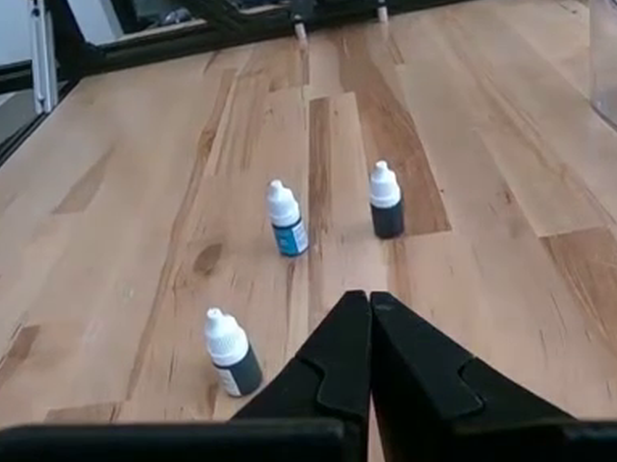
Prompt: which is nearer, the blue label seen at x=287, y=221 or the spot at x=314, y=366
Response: It's the spot at x=314, y=366.

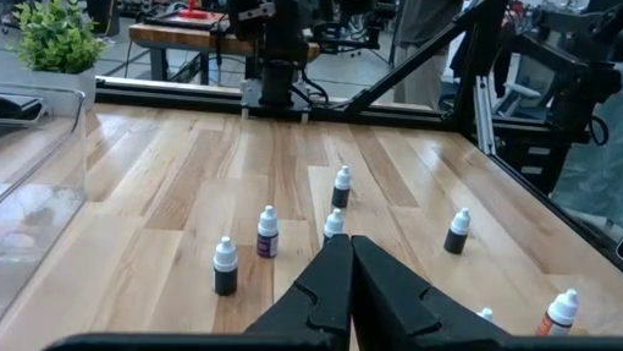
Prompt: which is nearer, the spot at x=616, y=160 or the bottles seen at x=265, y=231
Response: It's the bottles seen at x=265, y=231.

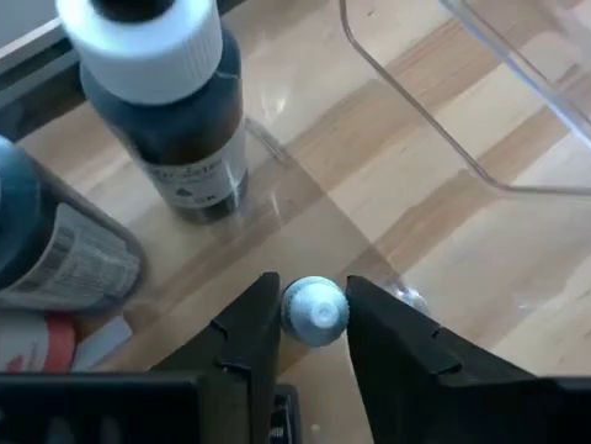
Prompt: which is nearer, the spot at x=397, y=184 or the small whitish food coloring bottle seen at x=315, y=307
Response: It's the small whitish food coloring bottle seen at x=315, y=307.

